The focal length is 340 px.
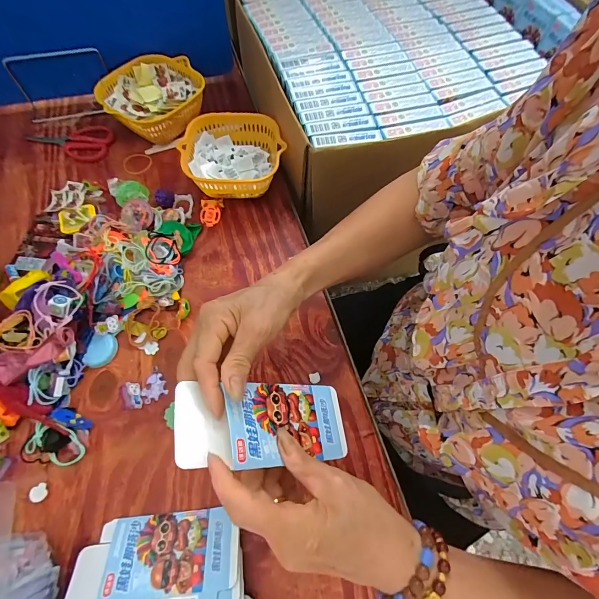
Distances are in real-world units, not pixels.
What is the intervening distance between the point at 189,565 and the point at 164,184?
0.480 m

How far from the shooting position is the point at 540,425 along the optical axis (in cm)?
20.0

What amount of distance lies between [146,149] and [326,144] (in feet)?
1.050

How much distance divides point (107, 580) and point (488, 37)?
81.3 centimetres

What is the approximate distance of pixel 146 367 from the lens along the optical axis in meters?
0.402

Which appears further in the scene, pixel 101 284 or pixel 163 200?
pixel 163 200

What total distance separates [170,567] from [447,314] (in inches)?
12.93

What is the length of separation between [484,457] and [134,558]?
1.037 feet

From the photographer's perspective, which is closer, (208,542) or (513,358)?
(513,358)

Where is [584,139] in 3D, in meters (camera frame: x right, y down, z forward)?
(0.141, -0.079, 0.169)

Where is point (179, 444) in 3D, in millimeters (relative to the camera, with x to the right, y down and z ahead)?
(-86, 104, 243)

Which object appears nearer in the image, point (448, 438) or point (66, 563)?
point (448, 438)

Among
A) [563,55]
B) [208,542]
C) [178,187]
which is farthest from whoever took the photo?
[178,187]

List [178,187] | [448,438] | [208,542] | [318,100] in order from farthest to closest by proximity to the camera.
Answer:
1. [178,187]
2. [318,100]
3. [208,542]
4. [448,438]

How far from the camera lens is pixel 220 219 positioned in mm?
494

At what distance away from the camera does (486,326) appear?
0.239 metres

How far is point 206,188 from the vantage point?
0.488 meters

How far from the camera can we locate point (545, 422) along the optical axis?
0.651ft

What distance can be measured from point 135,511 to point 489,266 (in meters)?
0.389

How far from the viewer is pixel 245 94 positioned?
2.230 feet

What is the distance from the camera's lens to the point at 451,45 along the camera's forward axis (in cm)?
50.8

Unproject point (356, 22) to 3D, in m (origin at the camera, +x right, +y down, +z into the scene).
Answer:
(0.087, -0.420, 0.516)

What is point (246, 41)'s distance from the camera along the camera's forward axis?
1.610 ft
